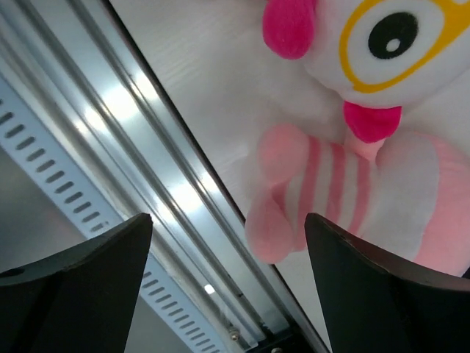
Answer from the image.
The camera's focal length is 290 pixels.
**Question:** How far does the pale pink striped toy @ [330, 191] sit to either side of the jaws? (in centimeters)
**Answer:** right: 6.9cm

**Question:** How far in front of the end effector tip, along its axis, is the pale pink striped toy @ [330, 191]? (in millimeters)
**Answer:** 38mm

